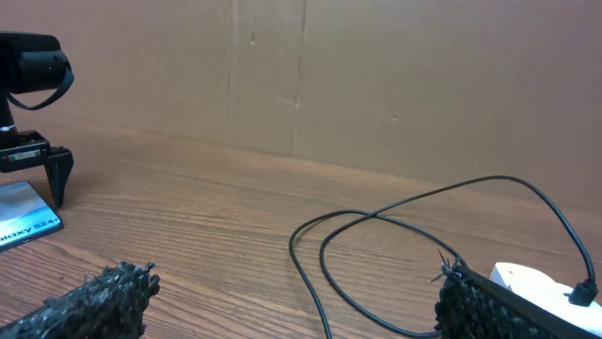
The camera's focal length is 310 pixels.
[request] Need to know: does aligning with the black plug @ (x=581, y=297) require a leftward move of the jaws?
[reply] no
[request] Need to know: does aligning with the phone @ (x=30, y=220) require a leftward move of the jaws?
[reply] yes
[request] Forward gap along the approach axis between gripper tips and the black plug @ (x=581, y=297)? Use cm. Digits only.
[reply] 12.5
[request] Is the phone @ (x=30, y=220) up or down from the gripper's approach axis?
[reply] down
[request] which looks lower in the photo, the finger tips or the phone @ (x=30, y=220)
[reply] the finger tips
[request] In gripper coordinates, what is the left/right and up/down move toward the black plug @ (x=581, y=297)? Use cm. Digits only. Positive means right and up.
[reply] 24.7, -14.2
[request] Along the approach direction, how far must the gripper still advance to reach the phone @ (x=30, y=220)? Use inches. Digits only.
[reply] 9.8
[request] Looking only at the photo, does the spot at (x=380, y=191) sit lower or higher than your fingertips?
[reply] higher
